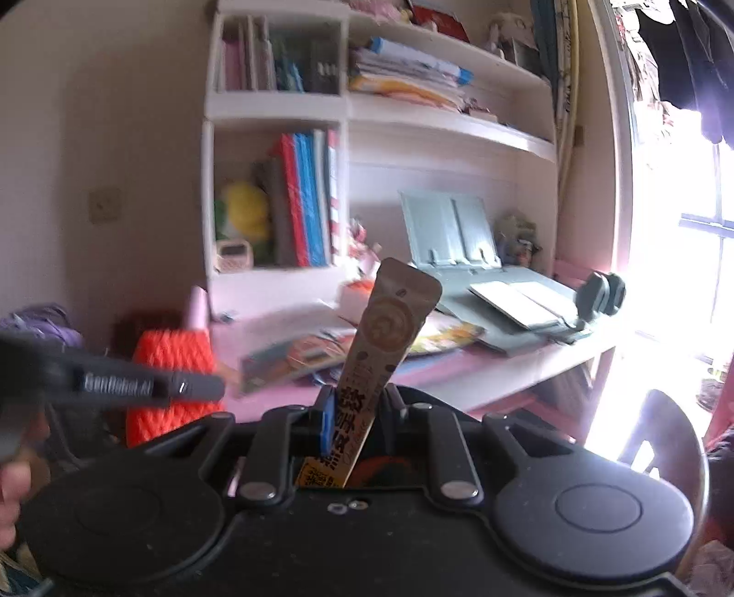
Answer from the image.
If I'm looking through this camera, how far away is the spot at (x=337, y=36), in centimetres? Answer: approx. 60.0 cm
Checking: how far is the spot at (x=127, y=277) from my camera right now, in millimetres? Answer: approx. 725 mm
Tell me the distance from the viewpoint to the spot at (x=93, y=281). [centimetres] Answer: approx. 68.5 cm
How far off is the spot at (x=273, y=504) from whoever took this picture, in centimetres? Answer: approx. 5.2 cm
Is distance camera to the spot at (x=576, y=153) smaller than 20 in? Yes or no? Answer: no
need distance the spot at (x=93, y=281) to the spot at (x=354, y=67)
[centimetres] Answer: approx. 82.8 cm
